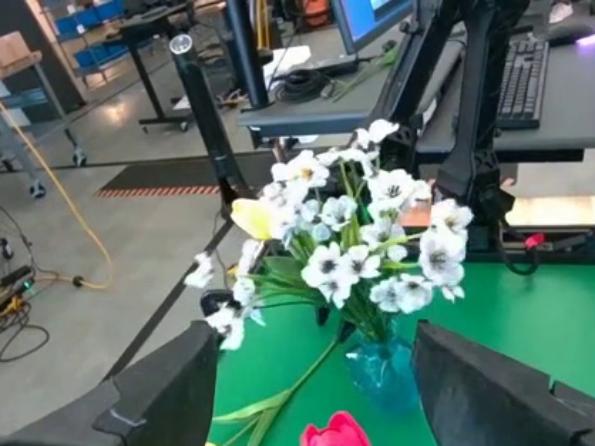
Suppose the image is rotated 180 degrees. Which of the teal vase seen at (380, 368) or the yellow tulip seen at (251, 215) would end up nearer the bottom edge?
The yellow tulip

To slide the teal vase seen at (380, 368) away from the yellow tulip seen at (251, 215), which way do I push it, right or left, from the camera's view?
Right

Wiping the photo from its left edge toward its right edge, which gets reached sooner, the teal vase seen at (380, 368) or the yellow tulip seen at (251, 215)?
The yellow tulip

